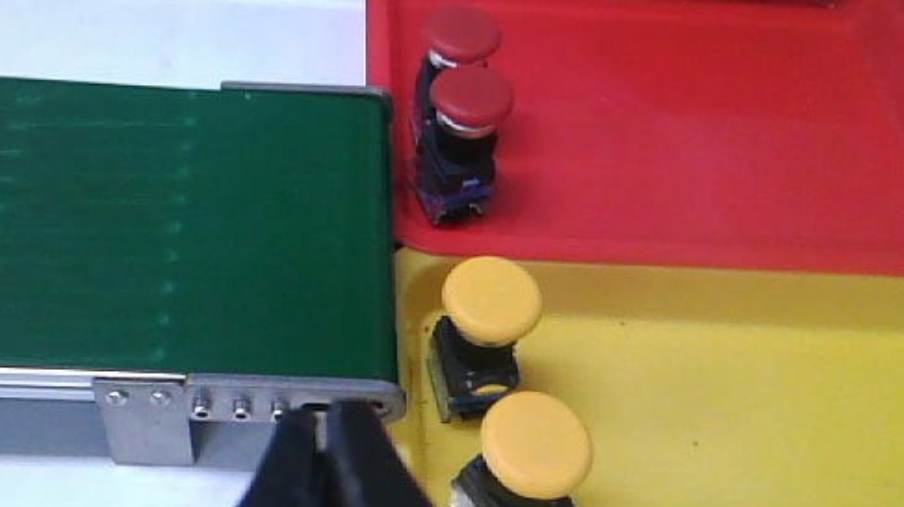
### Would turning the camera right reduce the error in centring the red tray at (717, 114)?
yes

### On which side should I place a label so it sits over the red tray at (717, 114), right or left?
right

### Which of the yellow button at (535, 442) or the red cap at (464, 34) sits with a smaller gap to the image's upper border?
the red cap

